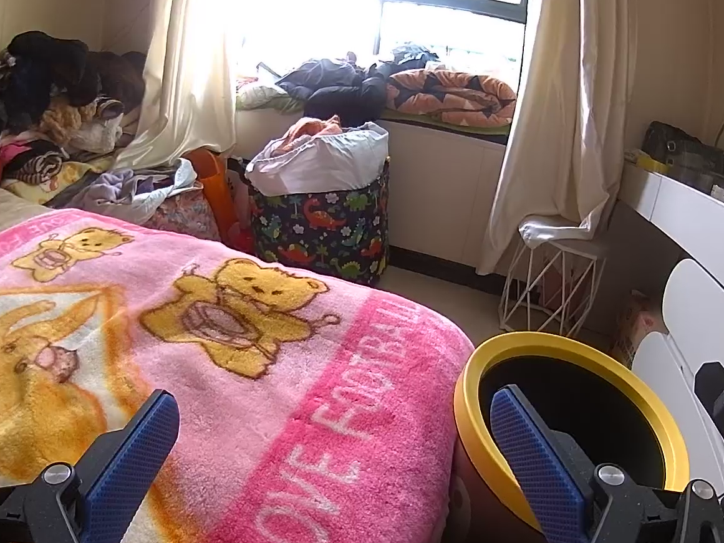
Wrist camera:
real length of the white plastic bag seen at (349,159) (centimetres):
51
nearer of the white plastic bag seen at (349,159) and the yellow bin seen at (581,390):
yellow bin
